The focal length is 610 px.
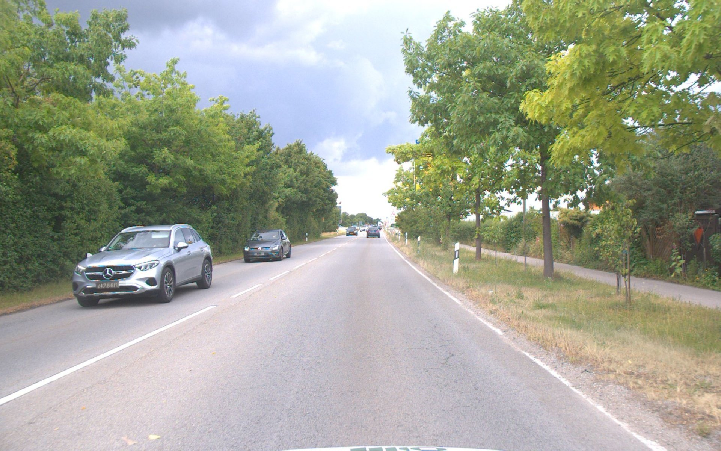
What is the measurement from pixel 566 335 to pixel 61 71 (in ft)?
48.4

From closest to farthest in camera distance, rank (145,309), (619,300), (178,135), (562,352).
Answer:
(562,352)
(619,300)
(145,309)
(178,135)

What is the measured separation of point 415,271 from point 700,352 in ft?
44.6

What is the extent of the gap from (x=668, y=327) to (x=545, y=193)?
6.34m

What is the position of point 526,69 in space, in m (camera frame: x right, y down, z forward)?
(3.44, -3.12, 13.03)

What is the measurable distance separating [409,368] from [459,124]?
837 cm

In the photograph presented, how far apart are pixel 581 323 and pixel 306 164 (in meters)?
52.4

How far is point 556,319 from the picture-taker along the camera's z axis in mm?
9072

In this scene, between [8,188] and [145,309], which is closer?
[145,309]

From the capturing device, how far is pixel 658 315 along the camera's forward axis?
9.57 meters

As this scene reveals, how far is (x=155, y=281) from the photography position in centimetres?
1277

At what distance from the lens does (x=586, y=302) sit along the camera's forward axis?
10.8 metres

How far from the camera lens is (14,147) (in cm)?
1446

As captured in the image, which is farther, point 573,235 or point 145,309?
point 573,235

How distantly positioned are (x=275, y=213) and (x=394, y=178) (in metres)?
13.4

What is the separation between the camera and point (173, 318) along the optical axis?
10019 millimetres

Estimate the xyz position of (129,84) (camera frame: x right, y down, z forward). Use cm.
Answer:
(-1064, -586, 2718)

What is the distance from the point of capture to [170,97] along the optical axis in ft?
84.6

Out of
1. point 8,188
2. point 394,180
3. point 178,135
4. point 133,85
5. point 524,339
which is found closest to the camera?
point 524,339

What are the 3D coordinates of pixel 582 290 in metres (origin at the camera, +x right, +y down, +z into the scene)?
(4.67, 1.41, 13.10)

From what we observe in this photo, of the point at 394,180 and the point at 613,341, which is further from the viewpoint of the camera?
the point at 394,180

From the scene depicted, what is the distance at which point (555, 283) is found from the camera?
571 inches

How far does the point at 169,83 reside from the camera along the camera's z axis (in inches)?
1129
